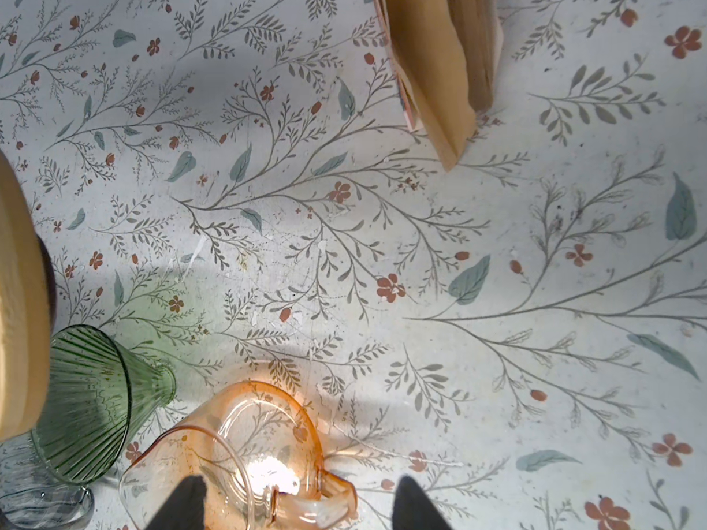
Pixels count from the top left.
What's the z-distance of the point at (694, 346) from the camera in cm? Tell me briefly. 22.9 cm.
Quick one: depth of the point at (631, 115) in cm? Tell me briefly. Roughly 25.2 cm.
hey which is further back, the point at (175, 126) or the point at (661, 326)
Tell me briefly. The farther one is the point at (175, 126).
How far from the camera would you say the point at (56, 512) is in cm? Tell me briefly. Maybe 27.1 cm.
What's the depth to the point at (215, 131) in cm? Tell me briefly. It's roughly 32.6 cm from the lens.
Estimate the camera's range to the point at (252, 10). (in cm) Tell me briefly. Depth: 33.2 cm.
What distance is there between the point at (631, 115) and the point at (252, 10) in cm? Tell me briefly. ~28.8 cm
